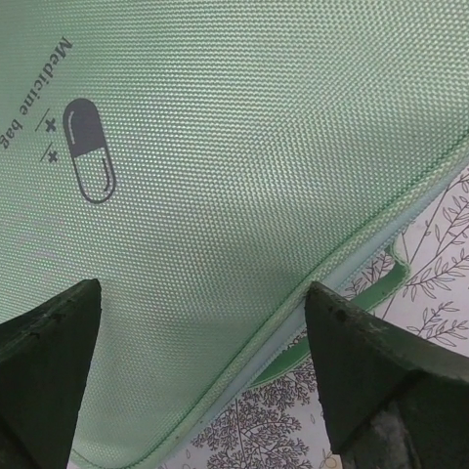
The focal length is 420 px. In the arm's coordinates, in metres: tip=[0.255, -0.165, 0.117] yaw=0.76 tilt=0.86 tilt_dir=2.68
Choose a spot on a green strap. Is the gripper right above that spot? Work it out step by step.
Green strap: pixel (384, 287)
Spot straight below the gripper: (205, 288)
Gap right in the image ≈ 0.063 m
Gap up in the image ≈ -0.013 m
Image right, in the arm's axes = (cos(yaw), sin(yaw)) = (cos(0.76), sin(0.76)) = (0.725, 0.689)
Image up, in the arm's axes = (-sin(yaw), cos(yaw)) = (-0.689, 0.725)
Move = gap right × image right + gap up × image up = 0.063 × (0.725, 0.689) + (-0.013) × (-0.689, 0.725) = (0.055, 0.034) m
New position = tip + move = (0.255, -0.165) + (0.055, 0.034) = (0.310, -0.131) m
Distance to move = √(0.055² + 0.034²) = 0.065 m
Lined up (within 0.02 m)? 0.065 ≥ 0.02, so no
